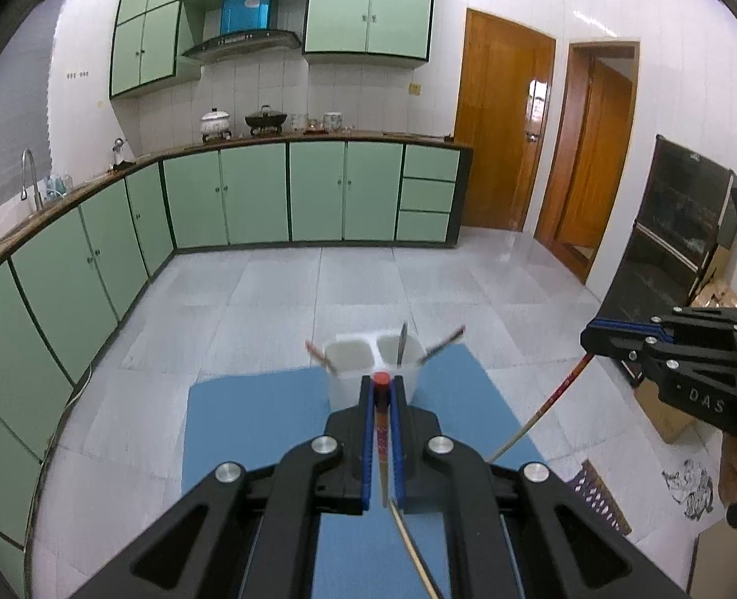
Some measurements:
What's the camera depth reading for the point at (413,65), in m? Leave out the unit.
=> 1.71
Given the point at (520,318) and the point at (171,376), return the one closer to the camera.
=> point at (171,376)
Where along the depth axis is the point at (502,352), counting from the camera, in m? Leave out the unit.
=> 1.36
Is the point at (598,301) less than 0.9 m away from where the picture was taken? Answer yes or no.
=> No.
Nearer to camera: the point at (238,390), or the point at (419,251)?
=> point at (238,390)
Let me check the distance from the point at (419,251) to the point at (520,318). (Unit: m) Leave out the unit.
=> 0.89
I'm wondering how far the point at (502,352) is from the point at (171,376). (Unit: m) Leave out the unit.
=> 1.52
